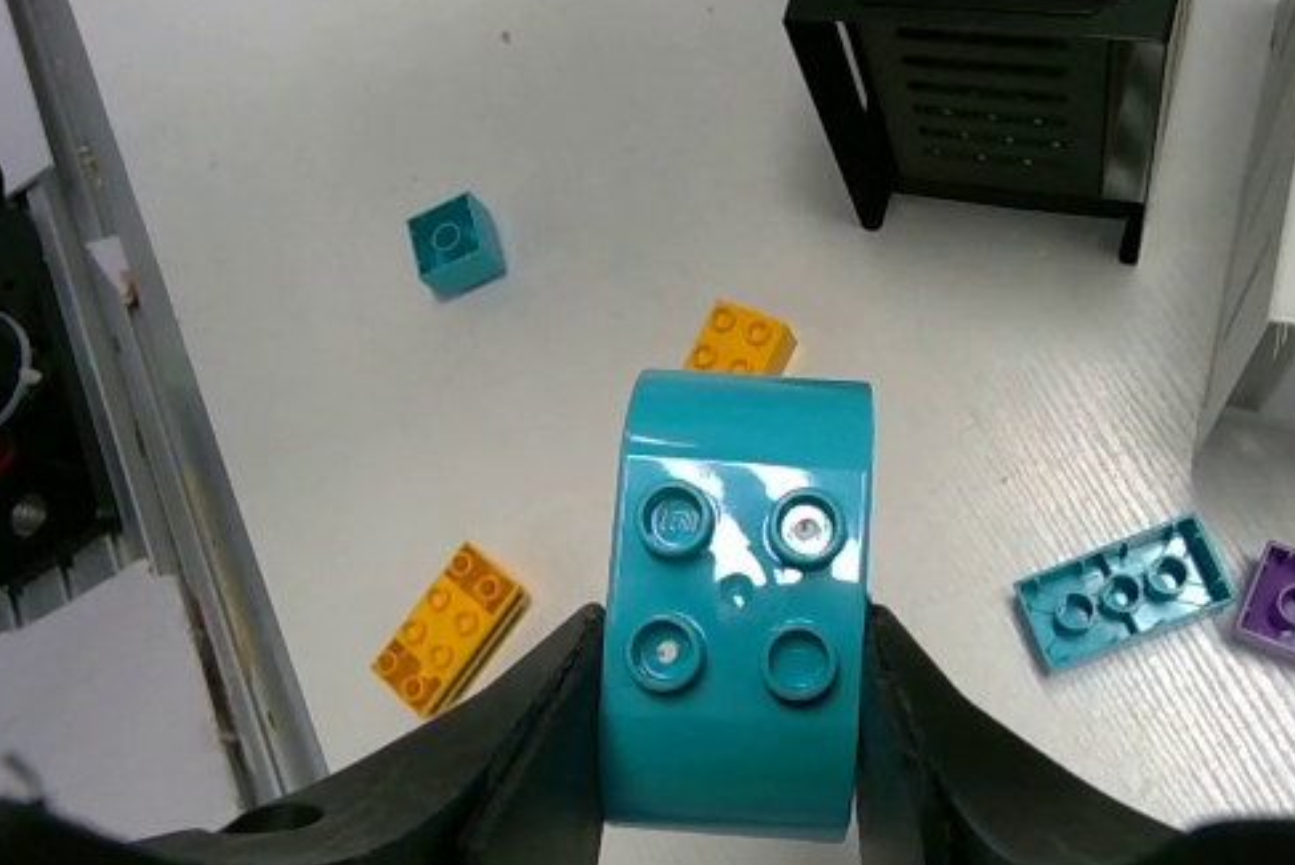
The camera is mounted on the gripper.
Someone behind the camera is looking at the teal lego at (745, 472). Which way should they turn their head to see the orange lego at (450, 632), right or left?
Left.
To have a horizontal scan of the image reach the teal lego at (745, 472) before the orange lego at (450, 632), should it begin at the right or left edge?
Right.
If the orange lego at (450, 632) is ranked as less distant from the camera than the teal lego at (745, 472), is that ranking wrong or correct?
Wrong.
